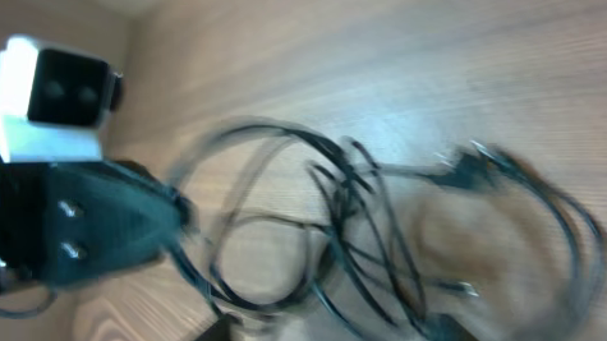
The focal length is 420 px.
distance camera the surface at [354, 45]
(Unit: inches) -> Around 15.1 in
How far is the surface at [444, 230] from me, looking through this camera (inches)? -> Around 11.2 in
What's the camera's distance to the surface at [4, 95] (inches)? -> Around 9.1 in
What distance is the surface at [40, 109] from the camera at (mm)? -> Around 232 mm
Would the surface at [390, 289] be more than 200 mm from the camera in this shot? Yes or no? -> Yes
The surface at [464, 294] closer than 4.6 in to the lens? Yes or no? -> No
